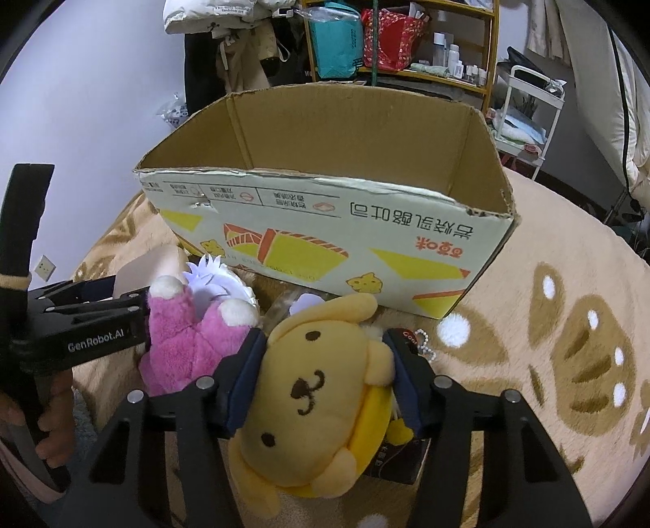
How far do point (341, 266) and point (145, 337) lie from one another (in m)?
0.127

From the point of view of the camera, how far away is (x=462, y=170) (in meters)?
0.185

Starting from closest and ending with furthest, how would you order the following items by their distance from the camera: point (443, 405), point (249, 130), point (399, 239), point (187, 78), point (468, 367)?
point (443, 405) → point (399, 239) → point (468, 367) → point (249, 130) → point (187, 78)

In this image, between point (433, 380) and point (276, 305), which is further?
point (276, 305)

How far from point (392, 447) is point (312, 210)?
13.8 cm

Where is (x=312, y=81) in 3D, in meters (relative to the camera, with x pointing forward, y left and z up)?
(0.865, 0.049, 0.815)

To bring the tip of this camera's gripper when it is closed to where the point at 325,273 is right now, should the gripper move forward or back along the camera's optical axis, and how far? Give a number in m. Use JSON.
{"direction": "forward", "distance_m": 0.040}

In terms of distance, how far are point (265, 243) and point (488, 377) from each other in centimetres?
18.9

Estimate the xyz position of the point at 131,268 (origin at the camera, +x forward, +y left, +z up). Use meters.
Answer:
(0.172, 0.168, 0.001)

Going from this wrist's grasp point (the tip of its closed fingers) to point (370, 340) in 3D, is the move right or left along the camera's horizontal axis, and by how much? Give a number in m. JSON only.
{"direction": "right", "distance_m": 0.018}

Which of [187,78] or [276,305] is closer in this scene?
[276,305]

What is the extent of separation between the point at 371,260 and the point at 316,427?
0.092m

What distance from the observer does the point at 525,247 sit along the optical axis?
0.663 feet

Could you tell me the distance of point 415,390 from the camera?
71 millimetres

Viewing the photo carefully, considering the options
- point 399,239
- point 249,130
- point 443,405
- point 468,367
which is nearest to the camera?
point 443,405

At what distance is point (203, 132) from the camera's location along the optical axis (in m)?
0.197

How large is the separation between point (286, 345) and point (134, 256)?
27.2 cm

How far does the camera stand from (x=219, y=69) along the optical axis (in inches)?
26.54

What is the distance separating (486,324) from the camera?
167mm

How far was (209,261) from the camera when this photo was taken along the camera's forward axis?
17.2 cm

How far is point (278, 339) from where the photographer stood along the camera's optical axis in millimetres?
108

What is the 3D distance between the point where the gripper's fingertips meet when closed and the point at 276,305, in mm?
78

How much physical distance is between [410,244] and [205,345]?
11.2 cm

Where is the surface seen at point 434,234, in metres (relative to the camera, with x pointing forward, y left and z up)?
(0.104, -0.049, 0.016)

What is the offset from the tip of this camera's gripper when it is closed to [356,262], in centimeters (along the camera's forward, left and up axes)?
(1.7, -1.8, 4.1)

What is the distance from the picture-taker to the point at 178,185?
133mm

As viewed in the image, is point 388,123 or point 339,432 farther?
point 388,123
